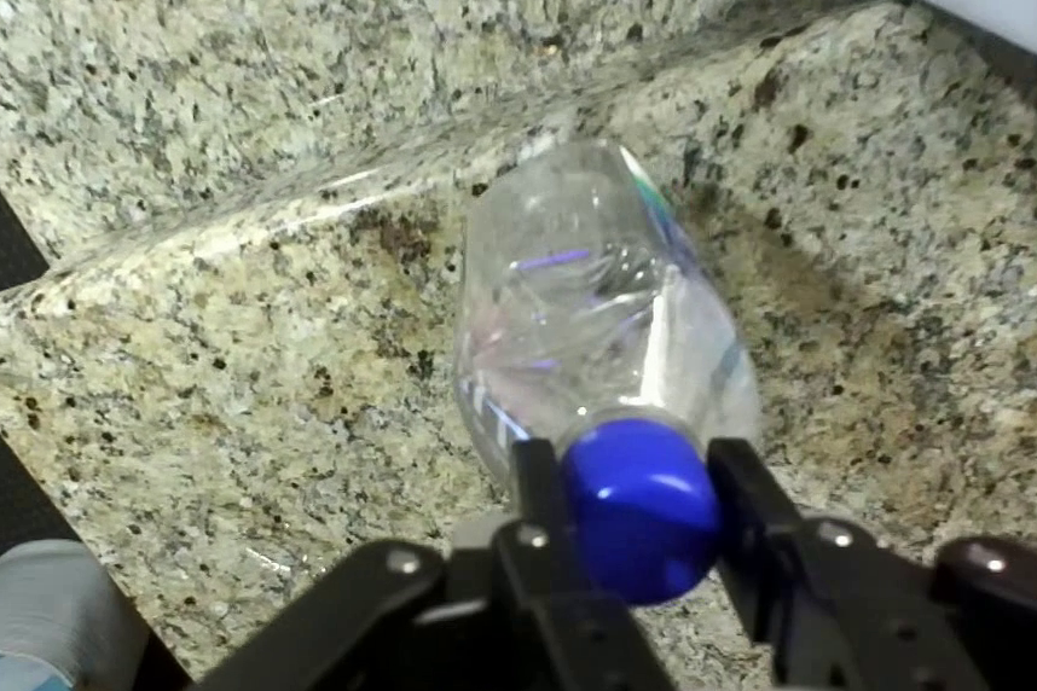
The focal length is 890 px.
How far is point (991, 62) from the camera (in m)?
0.342
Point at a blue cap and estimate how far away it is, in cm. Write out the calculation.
Pixel: (636, 474)
Endpoints: (627, 419), (662, 600)
Apparent size = √((662 - 627)² + (600 - 419)²) = 184 px
Real size ≈ 3.7 cm
Depth = focal length × real size / apparent size = 890 × 3.7 / 184 = 17.9 cm
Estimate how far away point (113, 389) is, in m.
0.439
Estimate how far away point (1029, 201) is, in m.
0.372
